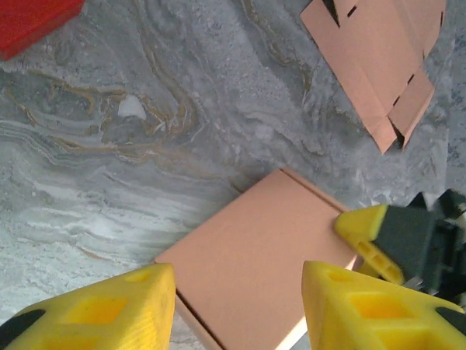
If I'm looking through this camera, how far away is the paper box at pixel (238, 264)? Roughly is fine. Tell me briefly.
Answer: The paper box at pixel (238, 264) sits about 226 mm away.
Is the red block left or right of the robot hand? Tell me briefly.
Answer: Left, that's it.
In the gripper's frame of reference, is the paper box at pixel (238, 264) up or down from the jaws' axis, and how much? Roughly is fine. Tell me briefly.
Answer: Shift 93 mm down.
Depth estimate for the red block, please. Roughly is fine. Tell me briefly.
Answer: 168 mm, roughly.
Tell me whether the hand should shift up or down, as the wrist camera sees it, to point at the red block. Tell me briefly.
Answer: That's a move up.
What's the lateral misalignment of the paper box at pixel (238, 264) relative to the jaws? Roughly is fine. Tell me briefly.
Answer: Probably 2 mm right.
